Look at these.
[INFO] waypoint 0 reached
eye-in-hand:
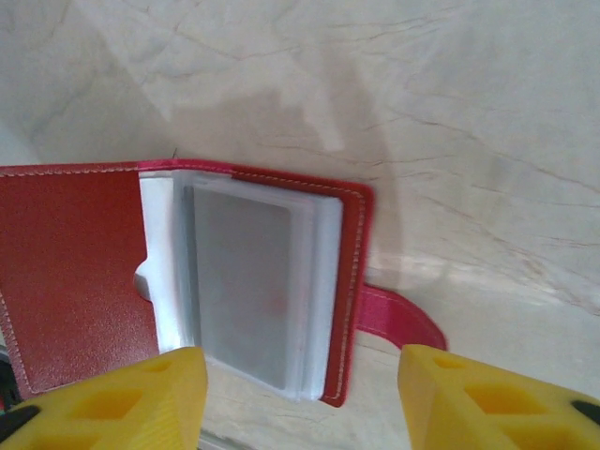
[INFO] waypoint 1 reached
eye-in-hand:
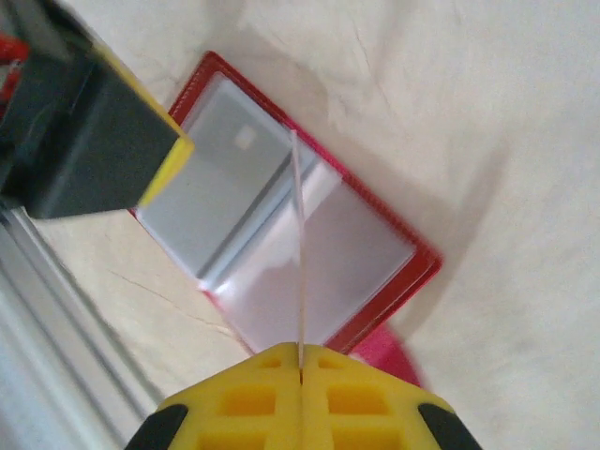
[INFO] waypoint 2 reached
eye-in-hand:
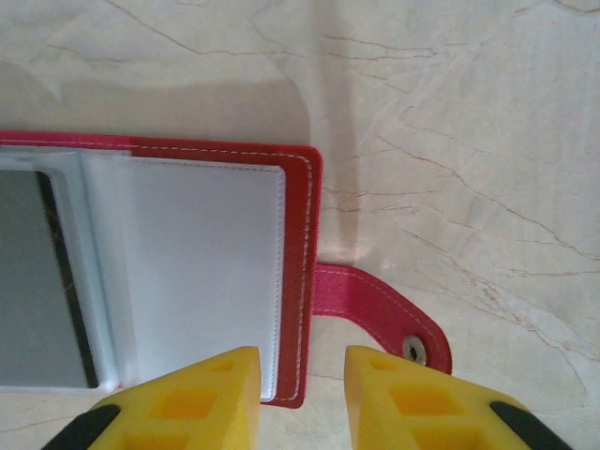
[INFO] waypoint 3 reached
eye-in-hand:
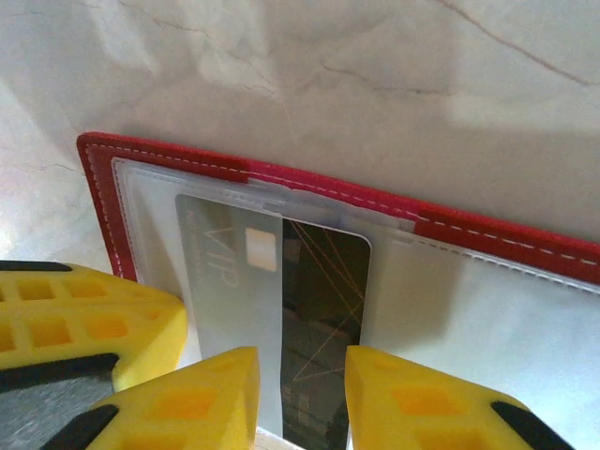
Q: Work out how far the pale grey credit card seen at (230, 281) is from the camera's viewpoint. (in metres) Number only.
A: 0.105
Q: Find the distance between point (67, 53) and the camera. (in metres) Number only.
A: 0.109
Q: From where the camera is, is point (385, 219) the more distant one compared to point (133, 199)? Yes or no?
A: no
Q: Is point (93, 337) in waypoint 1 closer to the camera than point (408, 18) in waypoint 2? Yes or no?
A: no
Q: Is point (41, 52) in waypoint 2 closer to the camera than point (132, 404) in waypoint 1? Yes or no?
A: yes
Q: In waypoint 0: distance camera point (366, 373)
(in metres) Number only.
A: 0.162
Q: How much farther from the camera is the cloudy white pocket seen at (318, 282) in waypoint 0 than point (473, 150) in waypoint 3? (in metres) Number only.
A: 0.076
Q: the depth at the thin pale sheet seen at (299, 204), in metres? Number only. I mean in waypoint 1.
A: 0.176
